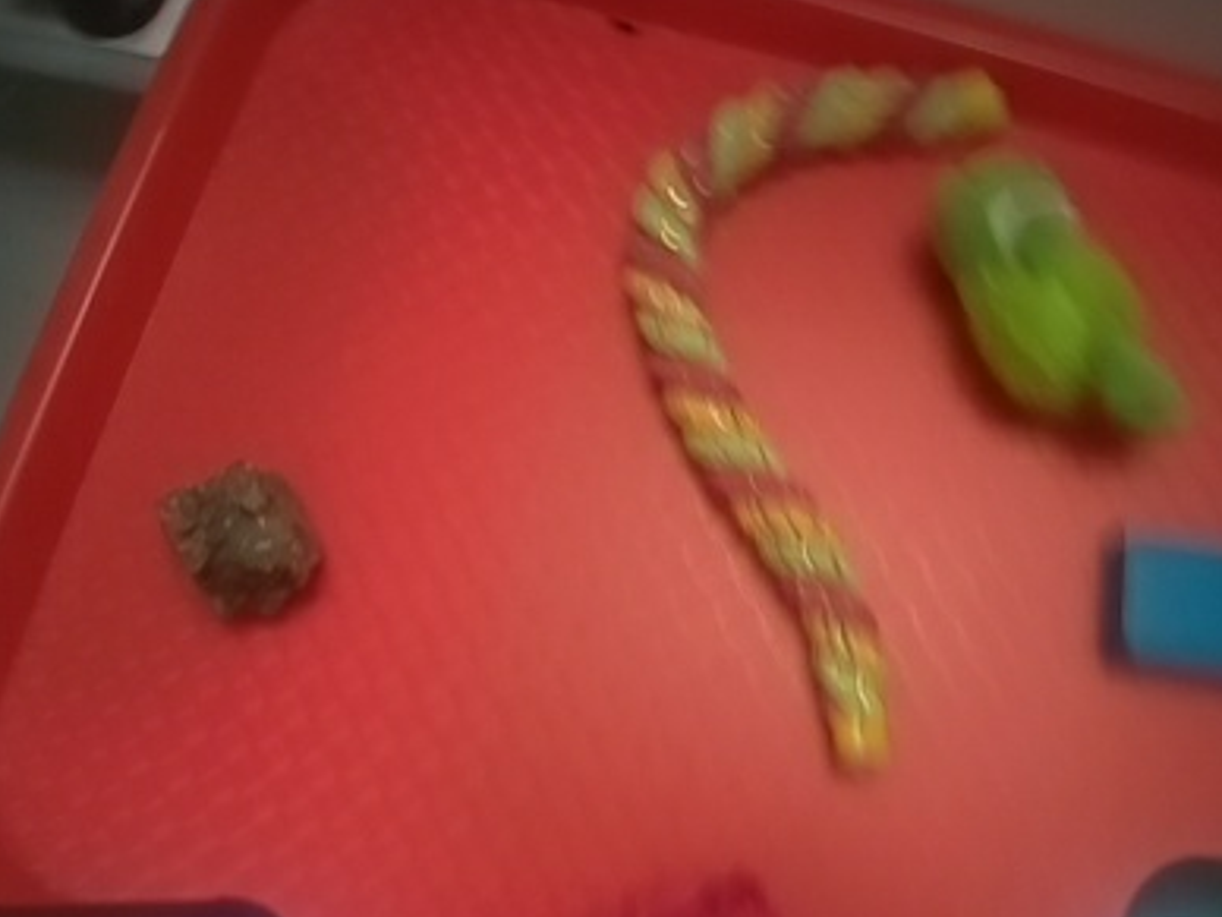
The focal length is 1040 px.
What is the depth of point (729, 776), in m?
0.24
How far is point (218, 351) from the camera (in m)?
0.27
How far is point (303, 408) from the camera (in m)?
0.26
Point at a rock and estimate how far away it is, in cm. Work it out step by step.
Location: (244, 540)
Endpoints: (214, 476), (274, 615)
Apparent span = √((274 − 214)² + (615 − 476)²) = 151 px
Real span ≈ 3.5 cm
Depth = focal length × real span / apparent span = 1040 × 3.5 / 151 = 24.1 cm
